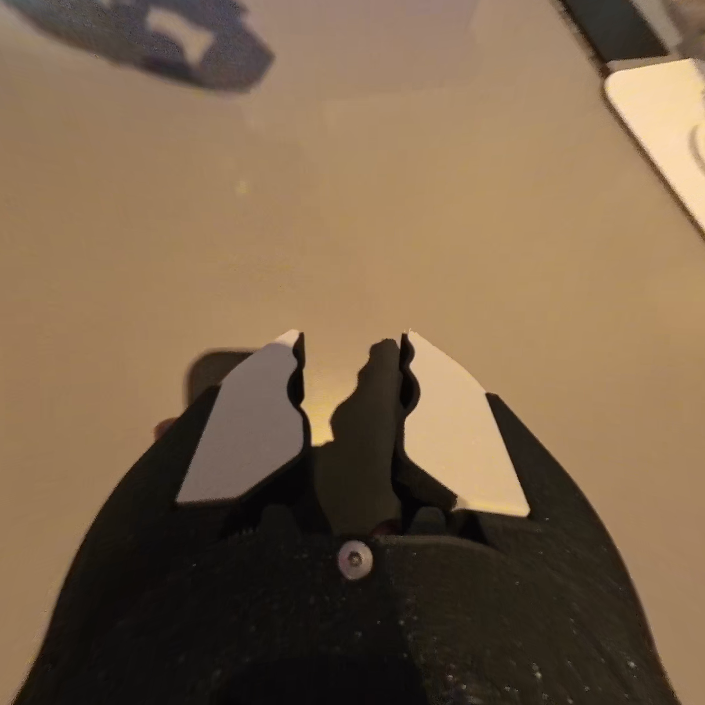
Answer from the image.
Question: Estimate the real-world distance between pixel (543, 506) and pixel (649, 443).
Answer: The distance is about 17.7 cm.

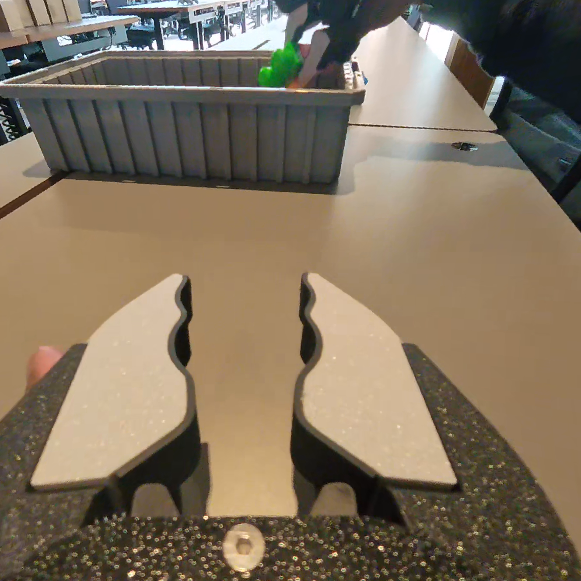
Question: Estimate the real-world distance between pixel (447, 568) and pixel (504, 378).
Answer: The distance is about 21.9 cm.

